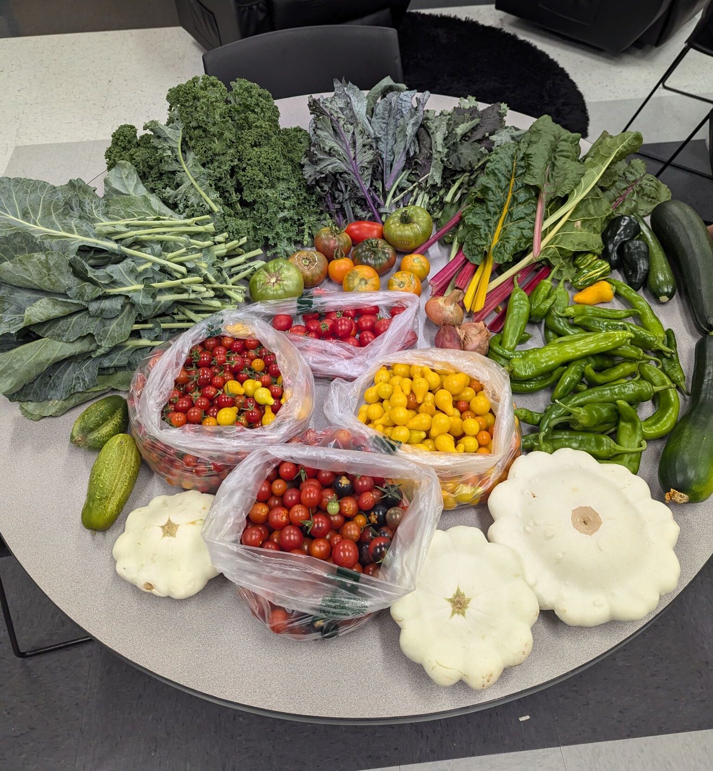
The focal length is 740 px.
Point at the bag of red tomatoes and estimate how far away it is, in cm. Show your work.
Pixel: (322, 536)
Edge pixels: (209, 549), (438, 517)
Size in the image = sqrt((438 - 209)^2 + (549 - 517)^2) = 231 px
Actual size ≈ 26.1 cm
Distance from the camera = focal length * actual size / size in the image = 740 * 26.1 / 231 = 83.6 cm
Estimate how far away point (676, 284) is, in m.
1.148
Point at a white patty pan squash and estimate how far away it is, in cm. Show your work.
Pixel: (586, 536)
Edge pixels: (508, 475), (660, 595)
Size in the image = sqrt((660 - 508)^2 + (595 - 475)^2) = 194 px
Actual size ≈ 22.7 cm
Distance from the camera = focal length * actual size / size in the image = 740 * 22.7 / 194 = 86.6 cm
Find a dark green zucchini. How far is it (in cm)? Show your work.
Pixel: (657, 266)
Edge pixels: (639, 216), (667, 301)
Size in the image = sqrt((667 - 639)^2 + (301 - 216)^2) = 89 px
Actual size ≈ 13.5 cm
Distance from the camera = focal length * actual size / size in the image = 740 * 13.5 / 89 = 112.2 cm
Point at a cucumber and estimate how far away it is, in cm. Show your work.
Pixel: (110, 482)
Edge pixels: (93, 530), (128, 434)
Size in the image = sqrt((128 - 93)^2 + (530 - 434)^2) = 102 px
Actual size ≈ 12.4 cm
Distance from the camera = focal length * actual size / size in the image = 740 * 12.4 / 102 = 90.0 cm
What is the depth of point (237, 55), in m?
1.294
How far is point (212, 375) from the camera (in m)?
0.968
